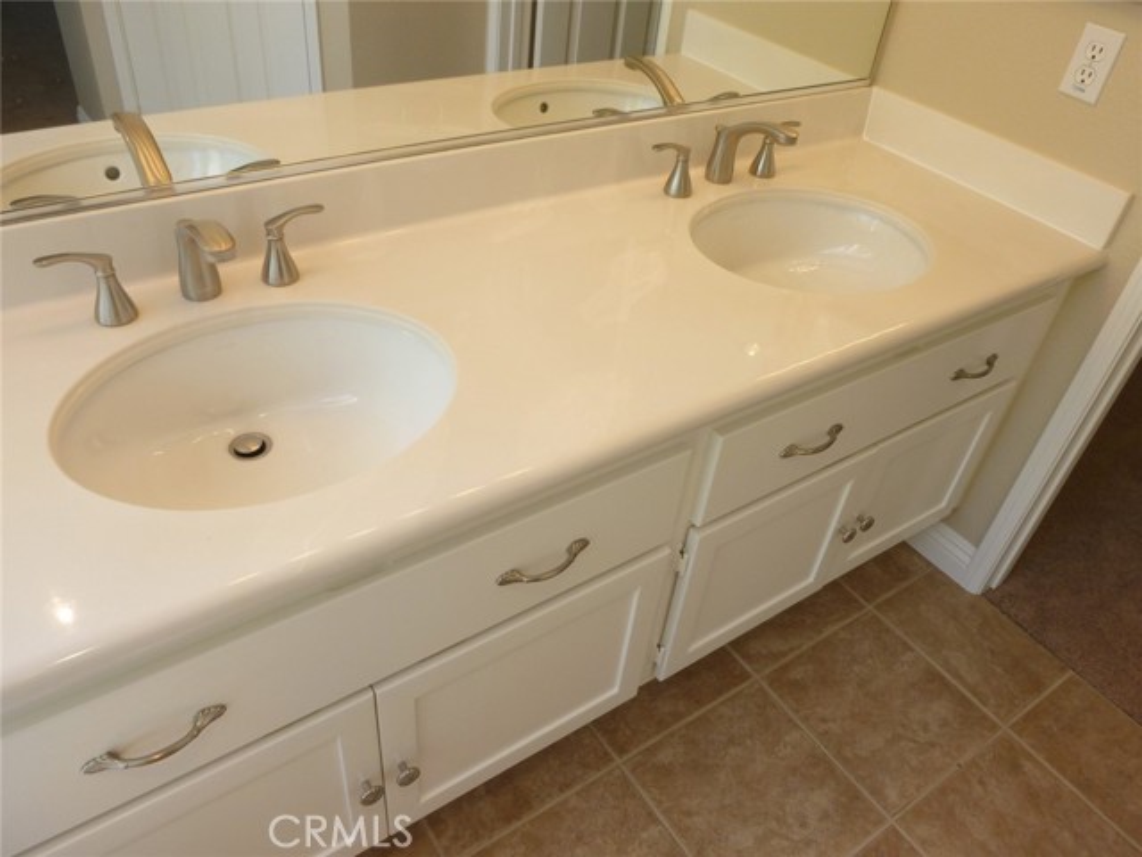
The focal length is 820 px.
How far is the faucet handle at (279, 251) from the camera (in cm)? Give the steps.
Opposite edges: (298, 206), (269, 286)
Actual span ≈ 11.3 cm
Apparent span = √((298 - 269)² + (286 - 206)²) = 85 px
Depth = focal length · actual span / apparent span = 820 · 11.3 / 85 = 109.0 cm
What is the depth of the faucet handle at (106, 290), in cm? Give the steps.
Opposite edges: (52, 253), (130, 323)
Actual span ≈ 12.4 cm
Apparent span = √((130 - 52)² + (323 - 253)²) = 105 px
Depth = focal length · actual span / apparent span = 820 · 12.4 / 105 = 96.8 cm
